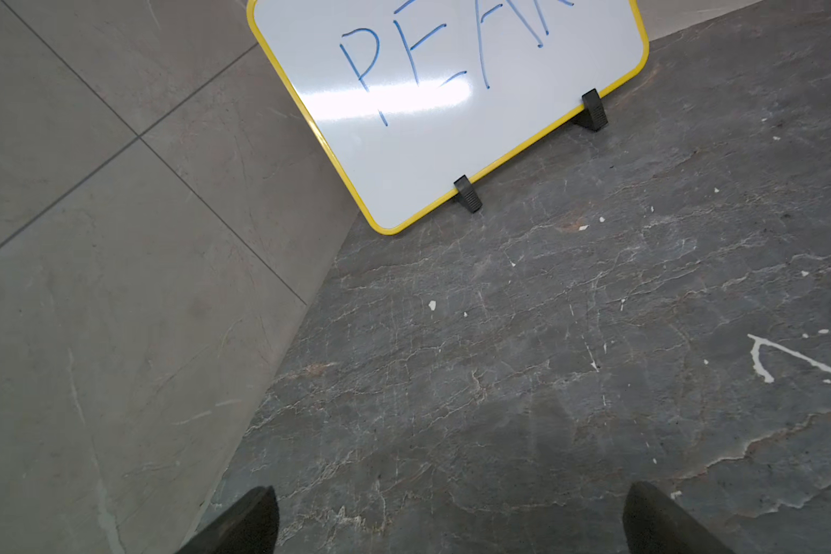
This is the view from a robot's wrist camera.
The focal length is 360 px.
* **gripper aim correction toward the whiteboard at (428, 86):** 1 inch left; 4 inches up
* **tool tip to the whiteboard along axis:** 12 inches
